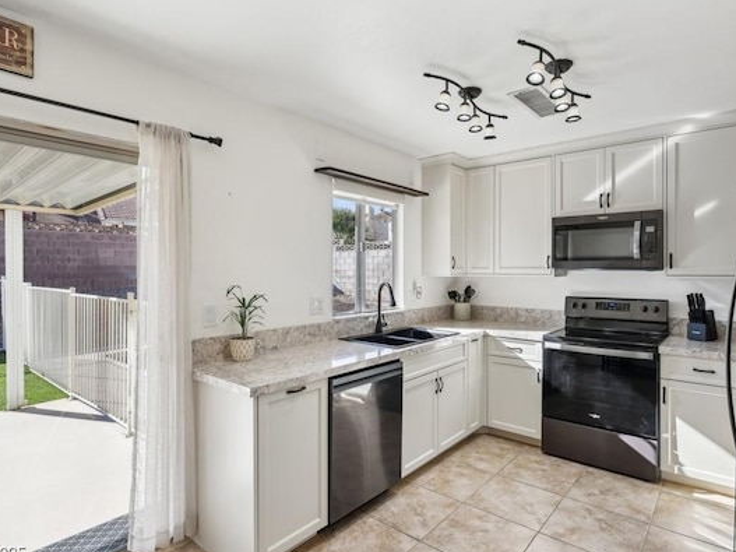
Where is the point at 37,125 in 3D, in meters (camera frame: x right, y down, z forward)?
(-1.35, -0.62, 1.82)

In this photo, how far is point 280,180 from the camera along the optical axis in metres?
2.76

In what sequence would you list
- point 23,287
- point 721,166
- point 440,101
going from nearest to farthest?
point 23,287
point 440,101
point 721,166

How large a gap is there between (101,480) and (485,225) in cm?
332

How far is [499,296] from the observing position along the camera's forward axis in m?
4.08

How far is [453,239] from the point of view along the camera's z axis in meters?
3.79

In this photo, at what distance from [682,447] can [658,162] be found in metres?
1.98

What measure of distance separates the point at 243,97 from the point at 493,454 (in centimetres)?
304

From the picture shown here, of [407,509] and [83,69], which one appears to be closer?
[83,69]

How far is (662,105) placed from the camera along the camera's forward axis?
101 inches

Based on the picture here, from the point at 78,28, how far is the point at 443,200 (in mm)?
2740

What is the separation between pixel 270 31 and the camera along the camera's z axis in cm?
187

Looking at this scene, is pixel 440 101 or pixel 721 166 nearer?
pixel 440 101

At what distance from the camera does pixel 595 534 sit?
7.21 feet

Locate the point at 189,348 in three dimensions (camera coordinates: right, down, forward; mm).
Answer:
(-885, 361, 2173)

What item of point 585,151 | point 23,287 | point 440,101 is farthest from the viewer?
point 585,151

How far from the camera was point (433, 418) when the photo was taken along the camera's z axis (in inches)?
118

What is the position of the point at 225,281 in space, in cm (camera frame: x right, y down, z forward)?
(-81, 3, 247)

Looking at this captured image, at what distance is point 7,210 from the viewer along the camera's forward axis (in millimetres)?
1858

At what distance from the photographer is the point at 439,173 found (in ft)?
12.6

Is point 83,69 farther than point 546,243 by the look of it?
No

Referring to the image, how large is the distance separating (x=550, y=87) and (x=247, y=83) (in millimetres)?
1640

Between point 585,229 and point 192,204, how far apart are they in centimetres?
280
